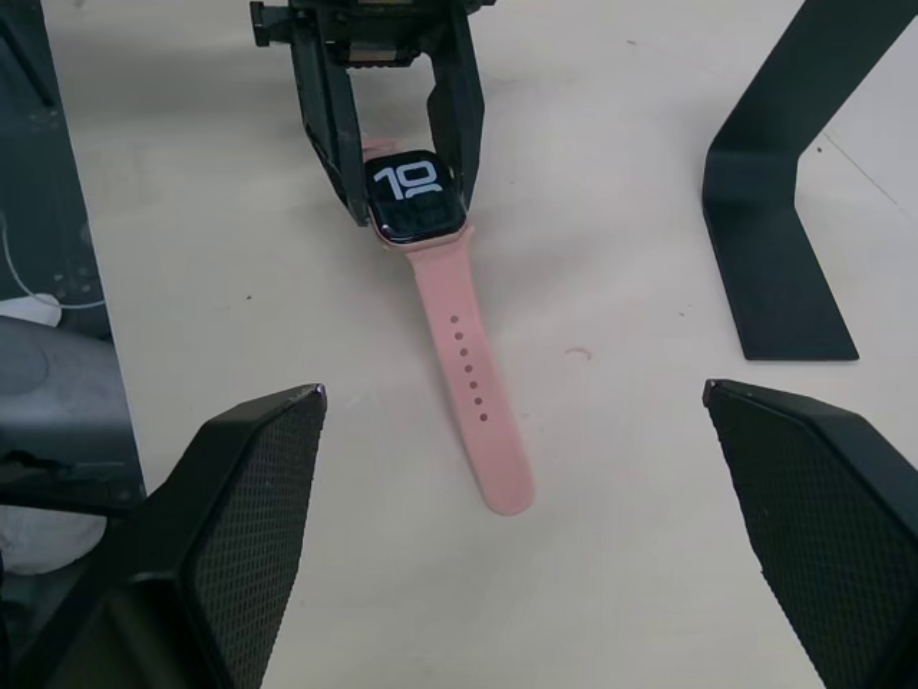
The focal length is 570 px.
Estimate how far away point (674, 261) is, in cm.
28.1
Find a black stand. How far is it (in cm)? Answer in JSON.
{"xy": [782, 302], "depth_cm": 27.2}
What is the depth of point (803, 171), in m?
0.33
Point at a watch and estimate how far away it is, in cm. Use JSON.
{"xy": [416, 201], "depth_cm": 20.0}
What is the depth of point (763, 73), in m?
0.25
